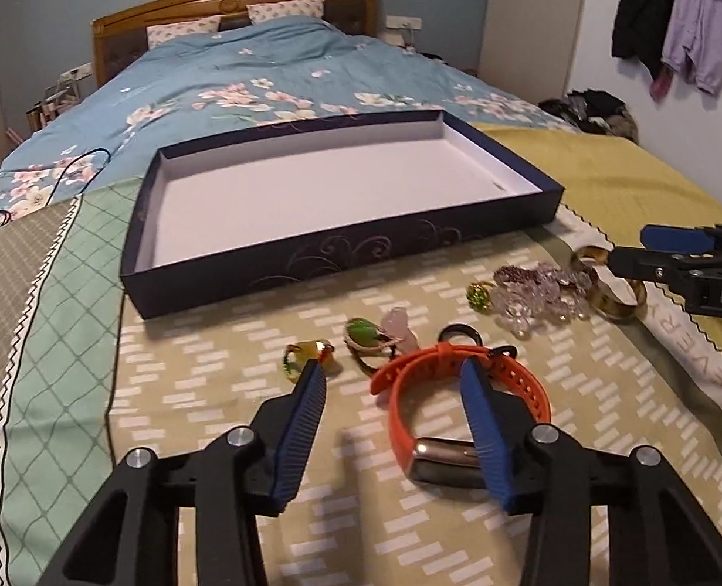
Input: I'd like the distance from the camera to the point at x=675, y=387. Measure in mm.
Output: 141 millimeters
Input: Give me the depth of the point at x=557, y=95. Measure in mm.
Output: 1644 millimeters
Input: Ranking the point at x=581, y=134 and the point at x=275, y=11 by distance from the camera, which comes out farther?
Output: the point at x=275, y=11
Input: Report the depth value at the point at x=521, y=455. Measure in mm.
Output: 69 millimeters
